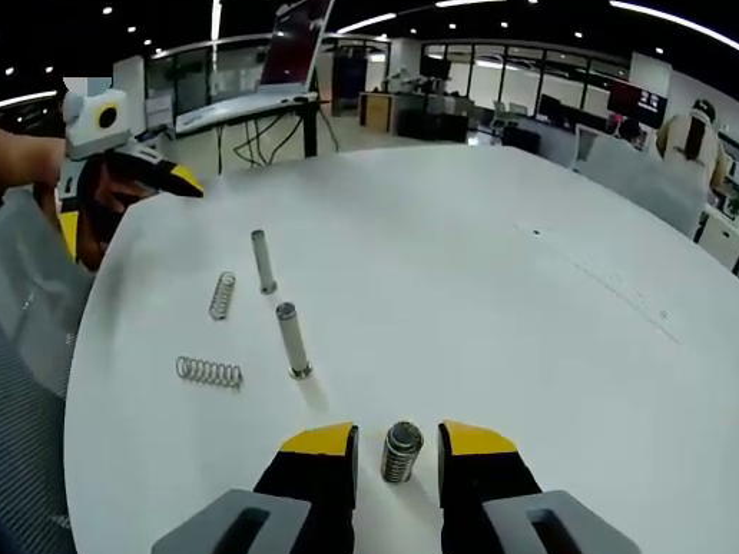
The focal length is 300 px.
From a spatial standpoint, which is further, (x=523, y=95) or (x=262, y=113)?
(x=523, y=95)

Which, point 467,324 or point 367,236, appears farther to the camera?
point 367,236

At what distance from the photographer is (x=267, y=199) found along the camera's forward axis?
0.458 metres

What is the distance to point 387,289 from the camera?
0.277 meters

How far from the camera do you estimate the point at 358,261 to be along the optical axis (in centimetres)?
31.5

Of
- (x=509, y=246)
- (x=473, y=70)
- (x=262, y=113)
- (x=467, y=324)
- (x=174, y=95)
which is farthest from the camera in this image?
(x=473, y=70)

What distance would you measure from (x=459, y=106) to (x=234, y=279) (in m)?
5.230

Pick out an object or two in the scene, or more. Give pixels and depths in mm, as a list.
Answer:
- sprung pin [403,451]: 110 mm

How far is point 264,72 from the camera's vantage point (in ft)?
2.081

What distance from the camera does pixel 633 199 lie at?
67.1 cm

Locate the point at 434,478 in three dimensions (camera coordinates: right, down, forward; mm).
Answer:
(35, 112, 139)

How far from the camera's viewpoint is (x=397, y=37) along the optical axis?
15.587 ft

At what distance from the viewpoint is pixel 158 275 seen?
29.3 centimetres

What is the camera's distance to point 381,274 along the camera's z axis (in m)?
0.297

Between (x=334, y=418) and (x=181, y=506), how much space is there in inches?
4.56

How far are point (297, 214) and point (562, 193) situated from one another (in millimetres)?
569

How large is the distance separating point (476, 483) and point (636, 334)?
298mm

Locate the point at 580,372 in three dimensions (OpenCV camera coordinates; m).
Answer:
(0.169, 0.075, 0.193)
